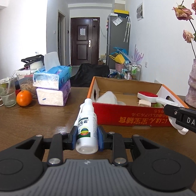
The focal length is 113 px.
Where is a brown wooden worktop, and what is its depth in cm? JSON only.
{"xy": [13, 126], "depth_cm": 28.1}
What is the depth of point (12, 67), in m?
2.55
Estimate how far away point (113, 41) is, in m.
2.58
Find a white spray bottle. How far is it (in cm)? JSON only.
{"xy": [88, 128], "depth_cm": 13.7}
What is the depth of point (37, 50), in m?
2.33
